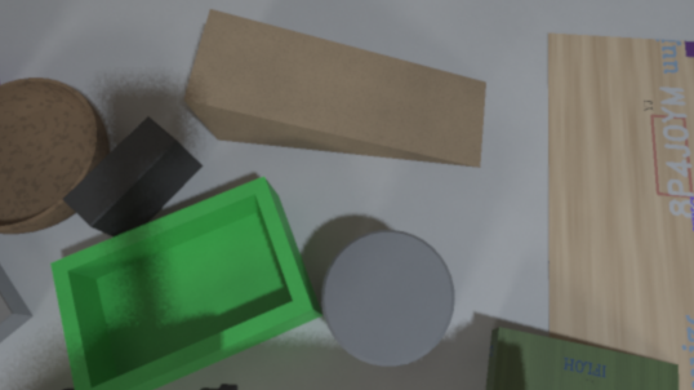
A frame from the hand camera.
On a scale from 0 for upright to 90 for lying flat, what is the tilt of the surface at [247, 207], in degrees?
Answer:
0°
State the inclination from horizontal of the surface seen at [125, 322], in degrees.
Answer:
0°
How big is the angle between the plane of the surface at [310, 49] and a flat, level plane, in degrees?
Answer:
18°
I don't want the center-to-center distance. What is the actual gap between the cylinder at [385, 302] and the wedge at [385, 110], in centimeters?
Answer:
4.9 centimetres
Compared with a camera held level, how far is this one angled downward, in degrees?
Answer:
71°
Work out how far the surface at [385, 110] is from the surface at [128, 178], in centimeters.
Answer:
12.7 centimetres
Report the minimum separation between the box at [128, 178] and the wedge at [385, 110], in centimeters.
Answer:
1.6 centimetres
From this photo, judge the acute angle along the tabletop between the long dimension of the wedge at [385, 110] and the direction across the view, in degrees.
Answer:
9°
